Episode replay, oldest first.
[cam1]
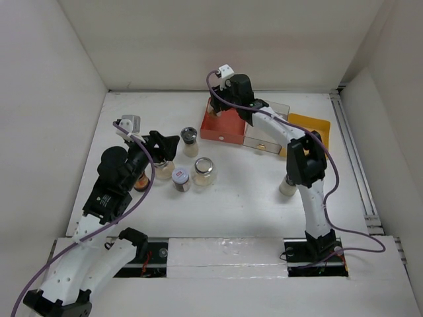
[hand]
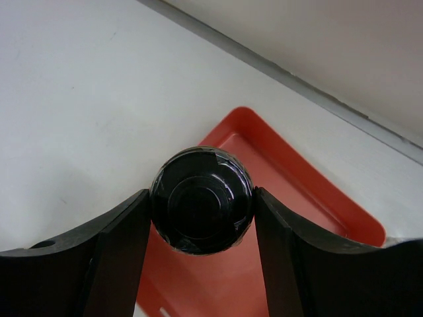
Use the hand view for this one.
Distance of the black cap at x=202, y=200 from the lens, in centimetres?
12.7

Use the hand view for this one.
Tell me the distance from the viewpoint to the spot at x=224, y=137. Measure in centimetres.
30.1

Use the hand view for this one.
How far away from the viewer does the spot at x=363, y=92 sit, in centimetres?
30.4

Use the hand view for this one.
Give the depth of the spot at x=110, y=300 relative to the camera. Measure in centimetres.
8.3

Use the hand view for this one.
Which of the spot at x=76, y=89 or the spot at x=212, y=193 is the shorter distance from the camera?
spot at x=212, y=193

